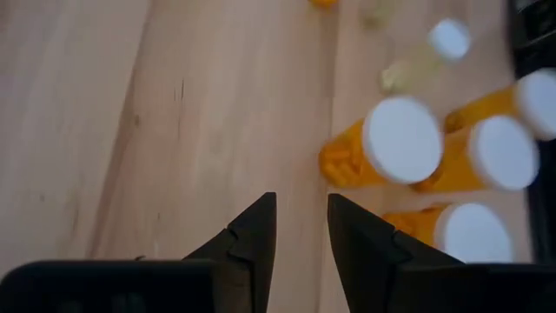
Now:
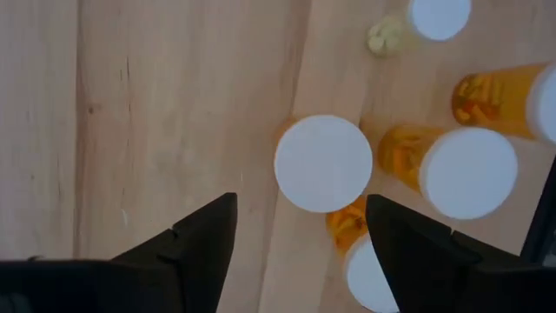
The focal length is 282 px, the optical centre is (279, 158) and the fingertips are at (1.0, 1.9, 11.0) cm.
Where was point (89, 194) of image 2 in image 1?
[116, 216]
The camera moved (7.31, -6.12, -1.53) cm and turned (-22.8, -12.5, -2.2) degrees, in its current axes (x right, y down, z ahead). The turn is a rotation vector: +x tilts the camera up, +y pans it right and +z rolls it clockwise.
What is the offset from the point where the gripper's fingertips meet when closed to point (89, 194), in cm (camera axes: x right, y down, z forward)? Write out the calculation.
Match in image 1: (116, 216)
Lens distortion: small
Without the rotation = (116, 216) rotated by (22.8, 12.5, 2.2) degrees = (190, 97)
Disparity in x = 190 - 89 = 101 px
Pixels from centre = 190 - 279 = -89 px
Depth = (focal length * move right - pixels from centre * move ahead) / disparity = (282 * 7.31 - (-89) * (-1.53)) / 101 = (2061.42 - 136.17) / 101 = 1925.25 / 101 = 19.1 cm
Right of the camera ~ -13.1 cm
Down from the camera ~ 2.4 cm
From the fingertips = (right, down, depth) - fingertips = (-13.1, 2.4, 19.1) - (1.0, 1.9, 11.0) = (-14.1, 0.5, 8.1) cm
Between the fingers? no
